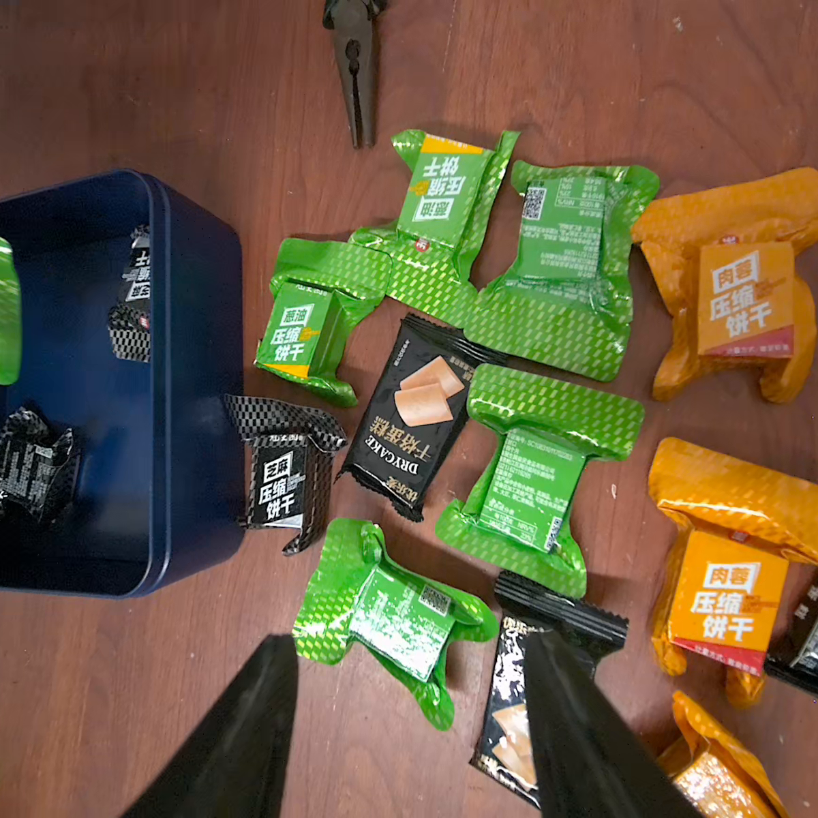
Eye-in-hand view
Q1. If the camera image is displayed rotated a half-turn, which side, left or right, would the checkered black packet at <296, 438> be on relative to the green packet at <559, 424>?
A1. right

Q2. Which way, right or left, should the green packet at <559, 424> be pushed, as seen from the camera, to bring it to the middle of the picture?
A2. left

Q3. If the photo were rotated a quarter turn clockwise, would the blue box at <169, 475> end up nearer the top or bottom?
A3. top

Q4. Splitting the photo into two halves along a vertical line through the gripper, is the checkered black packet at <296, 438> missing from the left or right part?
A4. right

